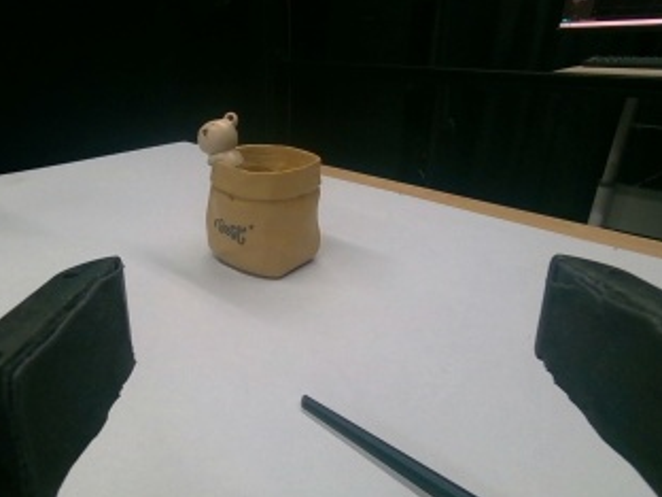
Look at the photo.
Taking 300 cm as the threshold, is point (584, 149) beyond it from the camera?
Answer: No
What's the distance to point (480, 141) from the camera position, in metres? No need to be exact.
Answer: ~1.89 m
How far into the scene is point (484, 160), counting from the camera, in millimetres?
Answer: ~1911 mm
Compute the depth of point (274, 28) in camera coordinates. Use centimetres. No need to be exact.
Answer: ~139 cm
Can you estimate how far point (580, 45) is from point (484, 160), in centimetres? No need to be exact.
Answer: ~52 cm
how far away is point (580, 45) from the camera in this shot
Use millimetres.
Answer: ~1504 mm
